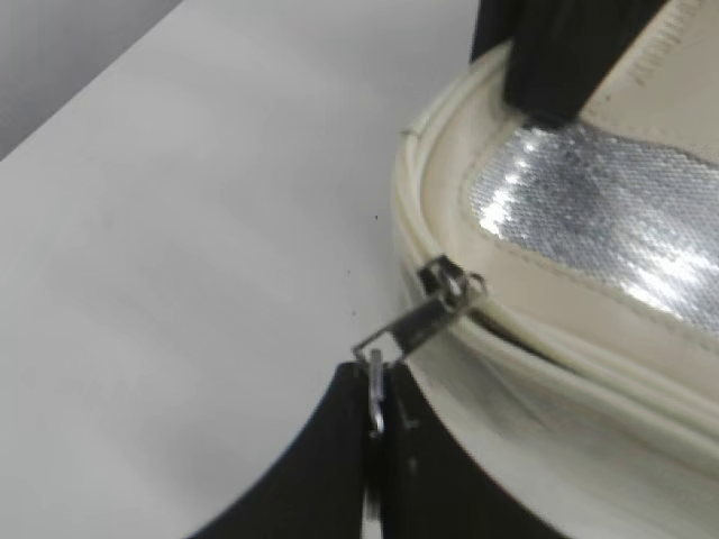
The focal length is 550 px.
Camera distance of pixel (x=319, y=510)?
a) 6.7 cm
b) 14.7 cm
a
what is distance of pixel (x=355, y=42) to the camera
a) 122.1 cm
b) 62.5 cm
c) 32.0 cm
c
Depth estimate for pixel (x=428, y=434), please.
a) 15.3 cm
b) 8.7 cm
b
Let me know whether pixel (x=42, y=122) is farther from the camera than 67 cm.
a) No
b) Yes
a
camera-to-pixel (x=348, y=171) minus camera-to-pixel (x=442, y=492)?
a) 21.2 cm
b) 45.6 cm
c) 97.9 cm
a
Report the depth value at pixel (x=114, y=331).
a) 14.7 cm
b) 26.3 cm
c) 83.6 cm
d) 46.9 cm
b
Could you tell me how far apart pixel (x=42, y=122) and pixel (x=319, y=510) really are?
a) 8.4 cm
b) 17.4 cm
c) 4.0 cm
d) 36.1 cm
d
